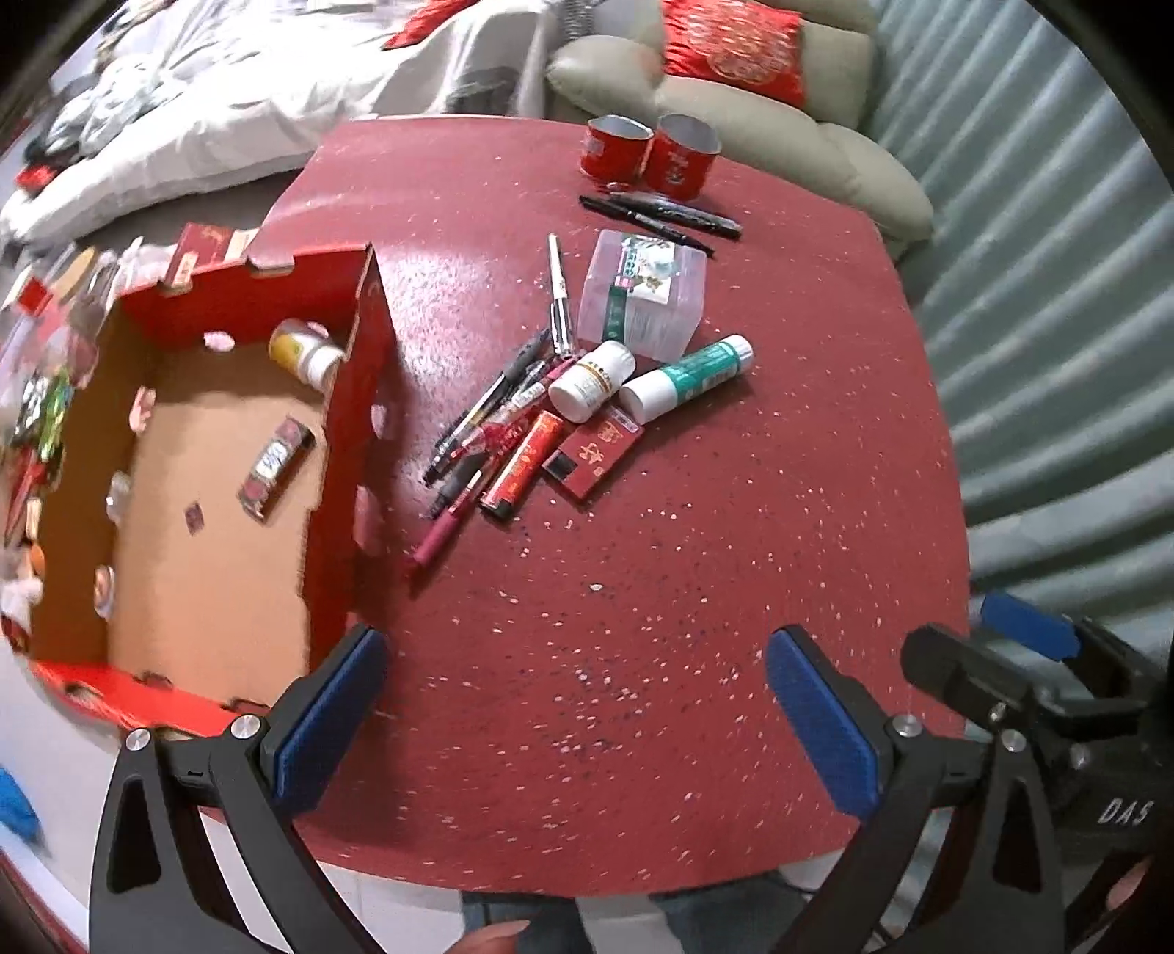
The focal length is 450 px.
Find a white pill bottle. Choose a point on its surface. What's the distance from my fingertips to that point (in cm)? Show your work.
Where the fingertips would meet: pixel (575, 619), depth ≈ 13.1 cm
White pill bottle: pixel (591, 380), depth ≈ 27.8 cm
Ahead = object depth − fingertip depth = 27.8 − 13.1 = 14.7 cm
Right of the fingertips ≈ 1.0 cm
Down from the fingertips ≈ -11.1 cm
Total distance = √(ahead² + right² + down²) = √(14.7² + 1.0² + (-11.1)²) = 18.4 cm
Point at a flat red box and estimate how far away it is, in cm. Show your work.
Position in the image: (596, 456)
Edge pixels: (574, 433), (613, 468)
Size in the image = √((613 − 574)² + (468 − 433)²) = 52 px
True size ≈ 3.4 cm
Depth = focal length × true size / size in the image = 450 × 3.4 / 52 = 29.4 cm
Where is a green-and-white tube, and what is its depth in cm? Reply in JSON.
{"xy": [690, 376], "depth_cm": 29.4}
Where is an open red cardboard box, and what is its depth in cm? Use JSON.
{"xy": [219, 470], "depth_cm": 24.9}
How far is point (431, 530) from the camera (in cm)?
26.8
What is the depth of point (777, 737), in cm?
26.4
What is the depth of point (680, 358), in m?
0.312
